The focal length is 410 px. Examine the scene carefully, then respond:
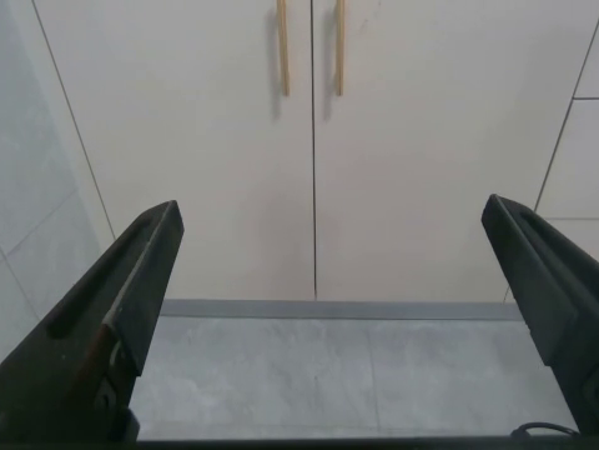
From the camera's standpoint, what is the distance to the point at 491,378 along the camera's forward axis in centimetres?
87.4

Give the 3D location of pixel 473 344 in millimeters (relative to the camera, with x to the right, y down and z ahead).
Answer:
(407, 279, 937)

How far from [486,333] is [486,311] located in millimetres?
52

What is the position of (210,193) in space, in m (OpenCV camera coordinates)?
(-0.166, -0.059, 0.758)

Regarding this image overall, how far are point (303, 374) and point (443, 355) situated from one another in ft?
1.060

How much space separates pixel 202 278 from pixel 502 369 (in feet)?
2.275

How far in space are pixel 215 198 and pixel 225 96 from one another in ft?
0.642

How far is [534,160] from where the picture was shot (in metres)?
0.697

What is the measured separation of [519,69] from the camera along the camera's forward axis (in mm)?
612

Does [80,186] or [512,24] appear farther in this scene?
[80,186]

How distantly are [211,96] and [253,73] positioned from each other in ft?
0.262

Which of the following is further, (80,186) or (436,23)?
(80,186)

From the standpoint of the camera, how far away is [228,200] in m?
0.766

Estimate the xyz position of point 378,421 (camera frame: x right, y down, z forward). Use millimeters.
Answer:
(161, 400, 814)

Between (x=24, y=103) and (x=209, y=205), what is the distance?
328 millimetres

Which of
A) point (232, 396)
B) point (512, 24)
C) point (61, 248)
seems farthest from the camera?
point (232, 396)

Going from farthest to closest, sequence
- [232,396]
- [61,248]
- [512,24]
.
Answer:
1. [232,396]
2. [61,248]
3. [512,24]

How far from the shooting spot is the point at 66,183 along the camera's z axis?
723mm

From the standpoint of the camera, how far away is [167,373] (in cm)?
91.9

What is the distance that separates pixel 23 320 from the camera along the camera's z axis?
2.044 ft

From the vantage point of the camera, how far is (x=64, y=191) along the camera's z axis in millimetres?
719

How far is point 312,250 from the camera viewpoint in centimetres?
83.5
